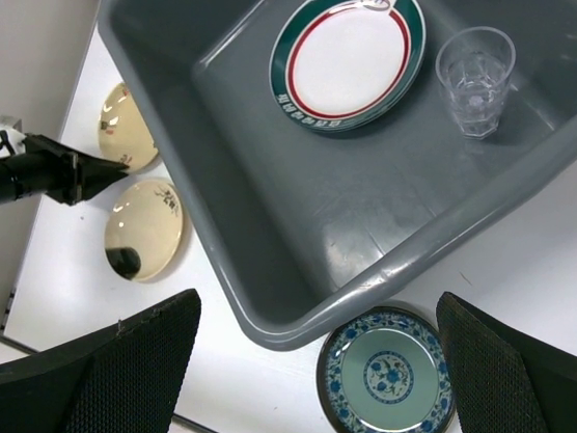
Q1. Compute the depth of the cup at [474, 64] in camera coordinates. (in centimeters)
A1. 36.8 centimeters

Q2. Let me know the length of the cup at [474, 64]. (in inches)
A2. 3.8 inches

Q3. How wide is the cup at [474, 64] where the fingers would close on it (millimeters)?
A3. 63 millimeters

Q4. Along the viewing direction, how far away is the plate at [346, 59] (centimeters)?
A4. 50.4 centimeters

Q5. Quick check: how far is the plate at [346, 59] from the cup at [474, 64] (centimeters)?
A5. 18.9 centimeters

